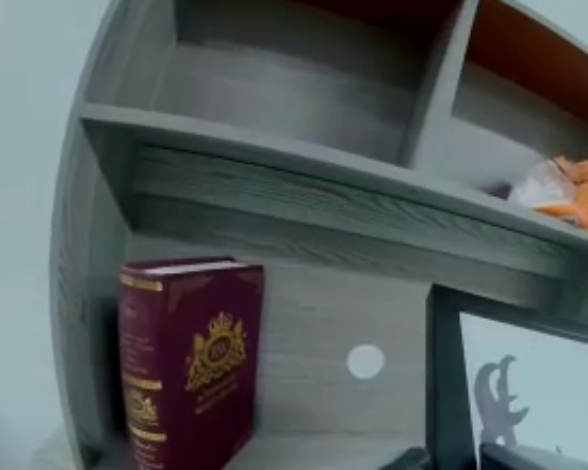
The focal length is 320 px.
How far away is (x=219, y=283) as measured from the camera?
31.7cm

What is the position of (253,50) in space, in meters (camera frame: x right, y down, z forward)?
(-0.061, -0.219, 0.399)

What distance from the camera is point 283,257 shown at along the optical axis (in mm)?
403

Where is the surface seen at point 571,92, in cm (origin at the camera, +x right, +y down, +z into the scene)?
(35.0, -22.2, 32.3)

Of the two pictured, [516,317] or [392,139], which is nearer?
[516,317]

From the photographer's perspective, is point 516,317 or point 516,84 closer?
point 516,317

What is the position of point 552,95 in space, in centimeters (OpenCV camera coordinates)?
(33.9, -22.4, 35.2)

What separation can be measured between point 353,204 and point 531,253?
26.3cm

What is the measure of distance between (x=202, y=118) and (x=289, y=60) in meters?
0.120

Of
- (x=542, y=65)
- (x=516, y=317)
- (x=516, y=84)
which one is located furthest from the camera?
(x=516, y=84)

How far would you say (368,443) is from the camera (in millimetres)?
383

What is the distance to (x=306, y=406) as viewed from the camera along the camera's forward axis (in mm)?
408

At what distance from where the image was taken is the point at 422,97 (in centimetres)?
33.8

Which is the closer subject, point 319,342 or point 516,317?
point 516,317

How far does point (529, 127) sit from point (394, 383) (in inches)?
16.66

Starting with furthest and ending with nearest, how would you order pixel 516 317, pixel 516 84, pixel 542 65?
pixel 516 84 > pixel 542 65 > pixel 516 317

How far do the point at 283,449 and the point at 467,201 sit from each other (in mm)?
365

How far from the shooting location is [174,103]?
405 mm

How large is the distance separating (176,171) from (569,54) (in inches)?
18.27

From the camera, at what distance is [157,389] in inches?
10.15

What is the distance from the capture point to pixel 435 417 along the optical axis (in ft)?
0.337

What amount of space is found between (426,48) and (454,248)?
0.271 metres

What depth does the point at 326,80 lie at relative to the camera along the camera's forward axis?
0.394m
